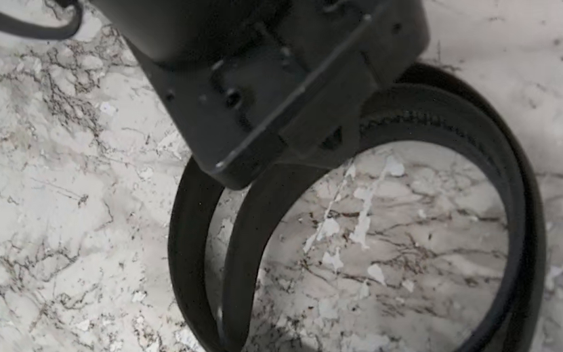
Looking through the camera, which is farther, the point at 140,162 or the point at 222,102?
the point at 140,162

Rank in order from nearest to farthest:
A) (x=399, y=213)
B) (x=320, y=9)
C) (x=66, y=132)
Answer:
(x=320, y=9)
(x=399, y=213)
(x=66, y=132)

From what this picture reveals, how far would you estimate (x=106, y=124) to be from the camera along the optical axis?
0.935 ft

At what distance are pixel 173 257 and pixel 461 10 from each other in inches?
7.24

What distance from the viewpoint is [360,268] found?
0.656 ft

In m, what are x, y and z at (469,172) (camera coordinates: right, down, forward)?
(0.081, 0.000, 0.207)

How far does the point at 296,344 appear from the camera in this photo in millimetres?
192

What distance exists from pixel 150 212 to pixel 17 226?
0.307ft

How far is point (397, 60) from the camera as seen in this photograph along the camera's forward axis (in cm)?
12.0

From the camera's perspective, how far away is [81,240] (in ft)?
0.813

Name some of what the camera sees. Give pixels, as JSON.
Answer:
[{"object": "coil", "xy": [526, 244]}]

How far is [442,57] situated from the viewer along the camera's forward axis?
0.783ft

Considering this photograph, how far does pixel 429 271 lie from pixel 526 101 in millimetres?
85

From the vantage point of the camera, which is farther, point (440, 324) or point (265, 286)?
point (265, 286)

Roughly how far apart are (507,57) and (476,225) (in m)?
0.081

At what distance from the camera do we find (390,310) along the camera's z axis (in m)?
0.189

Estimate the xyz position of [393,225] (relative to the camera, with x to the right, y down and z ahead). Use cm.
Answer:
(4.9, 2.1, 20.5)

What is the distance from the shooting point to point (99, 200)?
25.8 cm
